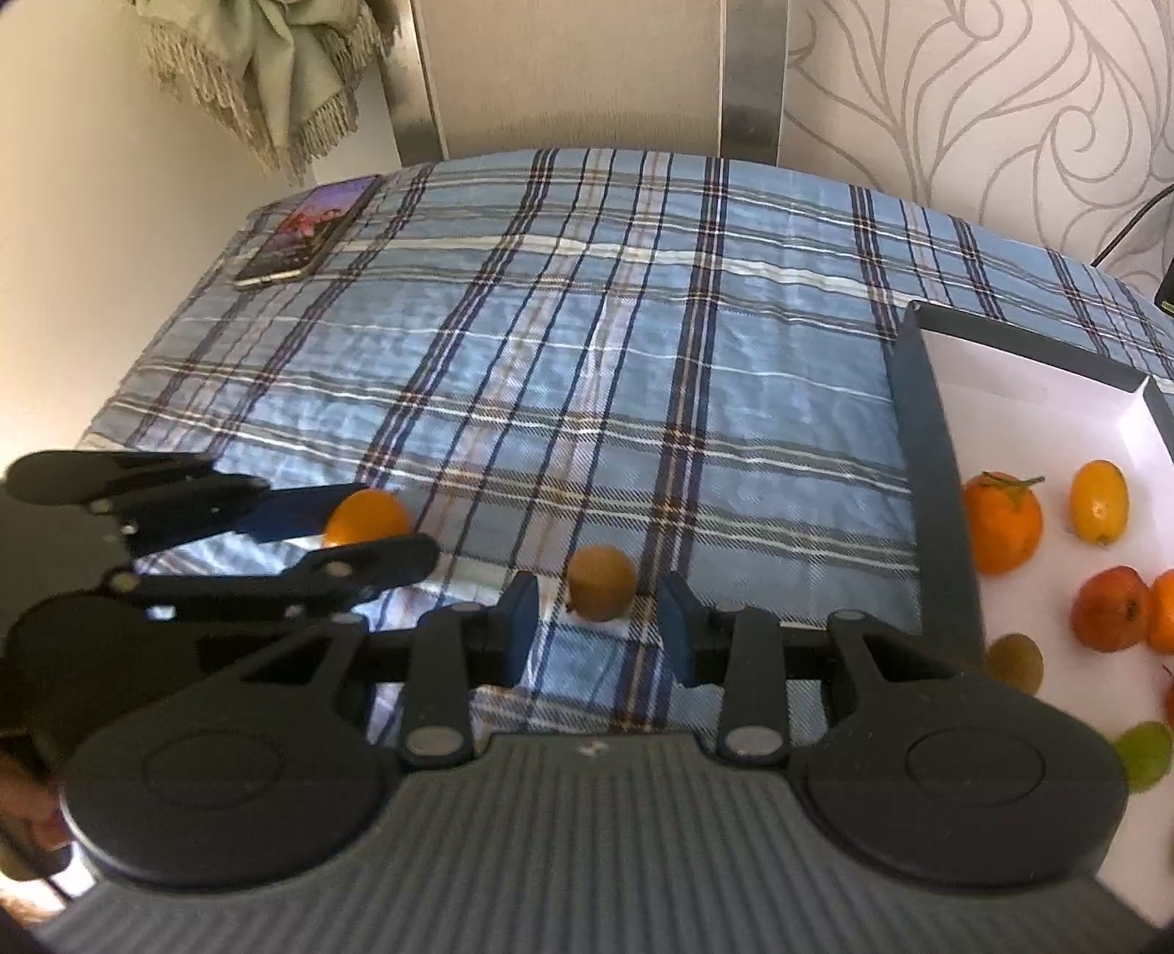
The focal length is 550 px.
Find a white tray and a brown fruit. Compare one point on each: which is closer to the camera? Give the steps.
White tray: at (1017, 415), depth: about 20.8 cm
Brown fruit: at (601, 574), depth: about 16.3 cm
Depths: 16.3 < 20.8
Closer: brown fruit
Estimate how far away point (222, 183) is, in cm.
40.4
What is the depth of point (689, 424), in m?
0.223
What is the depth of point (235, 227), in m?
0.438
